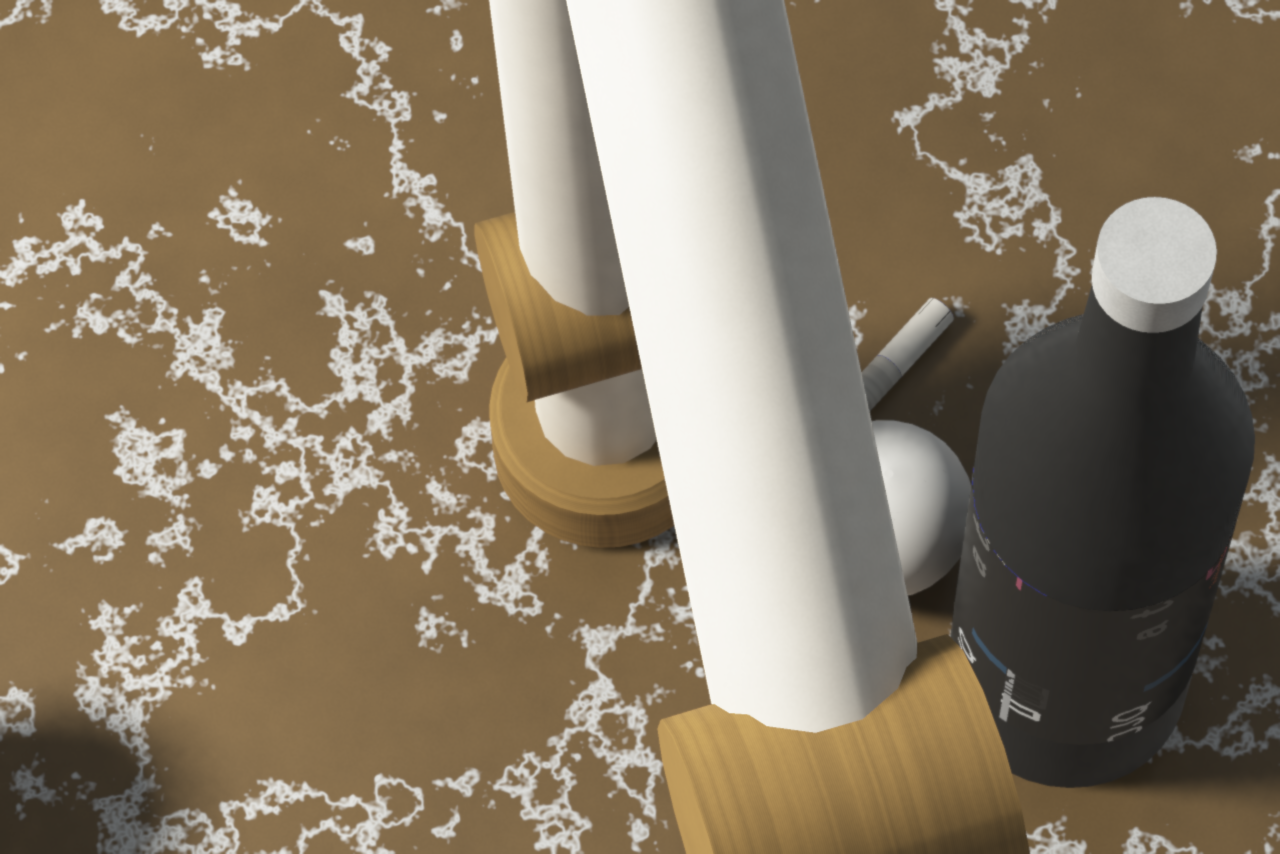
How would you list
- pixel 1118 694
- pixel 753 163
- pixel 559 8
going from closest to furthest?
1. pixel 753 163
2. pixel 559 8
3. pixel 1118 694

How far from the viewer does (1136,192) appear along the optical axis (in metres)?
1.431

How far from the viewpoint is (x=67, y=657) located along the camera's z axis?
1.369 m

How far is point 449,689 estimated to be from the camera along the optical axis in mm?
1362

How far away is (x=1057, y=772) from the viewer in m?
1.334

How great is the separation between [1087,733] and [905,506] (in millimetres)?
91

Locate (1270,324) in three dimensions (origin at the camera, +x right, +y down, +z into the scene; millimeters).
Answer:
(207, -34, 1410)

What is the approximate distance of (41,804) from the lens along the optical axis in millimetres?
1348

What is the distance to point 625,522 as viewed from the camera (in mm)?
1360

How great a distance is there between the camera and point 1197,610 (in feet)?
4.069

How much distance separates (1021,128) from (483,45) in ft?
0.603

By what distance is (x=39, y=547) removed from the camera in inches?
54.49

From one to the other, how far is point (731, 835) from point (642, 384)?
0.495m

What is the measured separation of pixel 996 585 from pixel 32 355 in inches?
14.06

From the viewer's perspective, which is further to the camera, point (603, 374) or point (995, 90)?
point (995, 90)

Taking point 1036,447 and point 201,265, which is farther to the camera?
point 201,265

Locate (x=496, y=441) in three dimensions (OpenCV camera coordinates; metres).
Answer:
(-0.045, 0.005, 1.362)
